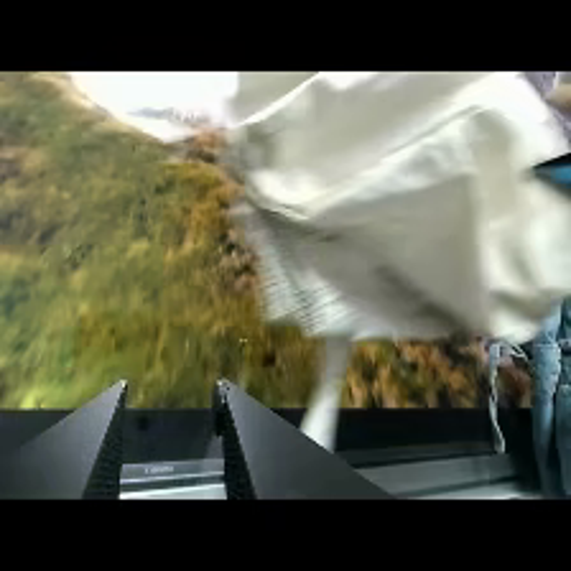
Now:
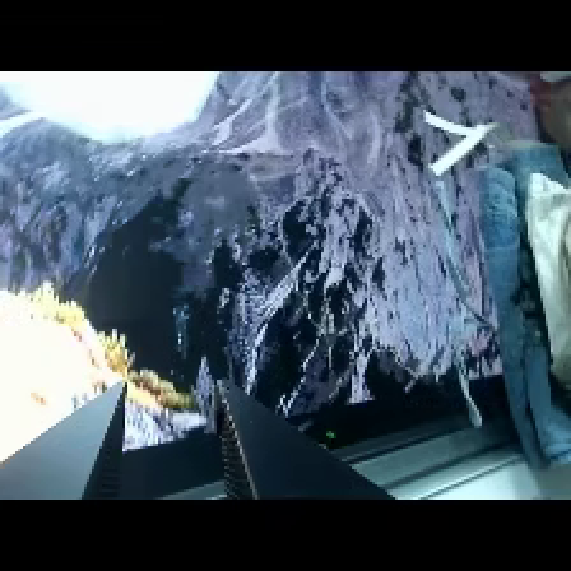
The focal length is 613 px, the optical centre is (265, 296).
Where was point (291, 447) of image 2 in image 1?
on the gripper
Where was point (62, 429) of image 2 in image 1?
on the gripper
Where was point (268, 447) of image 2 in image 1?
on the gripper
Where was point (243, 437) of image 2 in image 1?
on the gripper
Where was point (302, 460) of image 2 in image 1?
on the gripper
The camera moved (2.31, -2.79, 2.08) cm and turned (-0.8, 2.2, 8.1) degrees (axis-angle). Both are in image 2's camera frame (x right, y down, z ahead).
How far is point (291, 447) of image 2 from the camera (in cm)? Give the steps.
Same point in image 1: it moves with the camera, so can't triangulate
Depth by eye ≈ 12.0 cm
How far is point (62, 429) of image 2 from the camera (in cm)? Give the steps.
Same point in image 1: it moves with the camera, so can't triangulate
Depth by eye ≈ 12.4 cm
